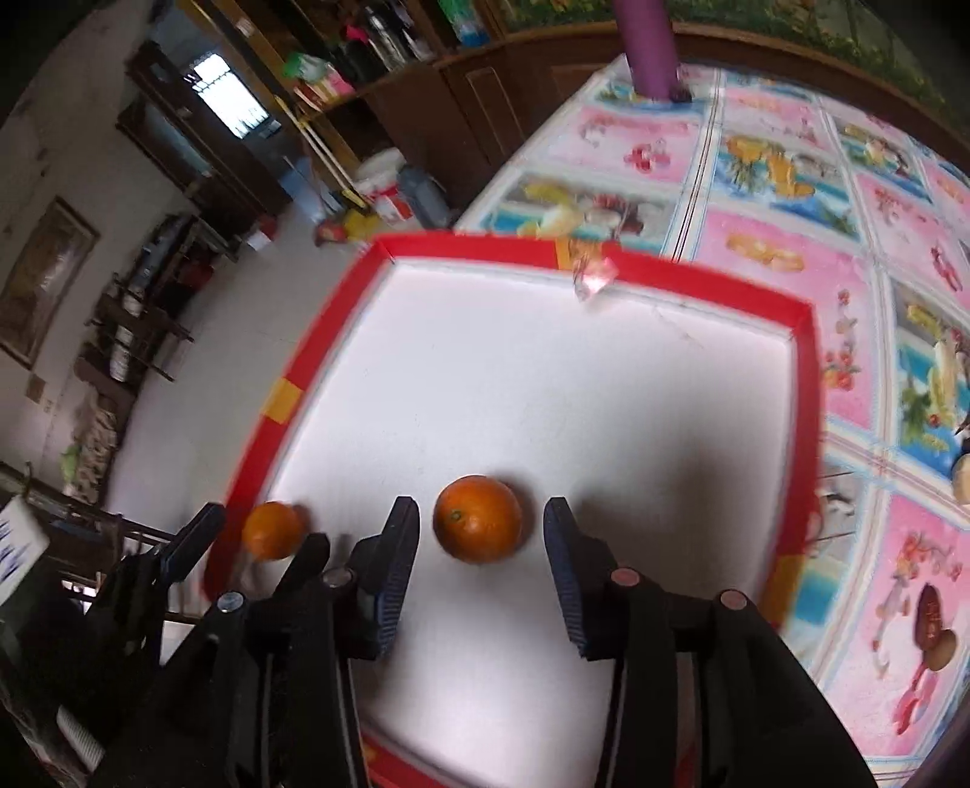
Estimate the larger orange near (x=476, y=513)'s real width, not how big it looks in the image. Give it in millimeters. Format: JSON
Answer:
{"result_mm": 31}
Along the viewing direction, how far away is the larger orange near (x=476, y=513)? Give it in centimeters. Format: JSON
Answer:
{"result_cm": 12.2}
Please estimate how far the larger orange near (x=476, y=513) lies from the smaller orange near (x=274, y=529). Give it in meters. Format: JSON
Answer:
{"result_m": 0.112}
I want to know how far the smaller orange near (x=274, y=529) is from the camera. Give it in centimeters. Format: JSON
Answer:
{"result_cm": 16.0}
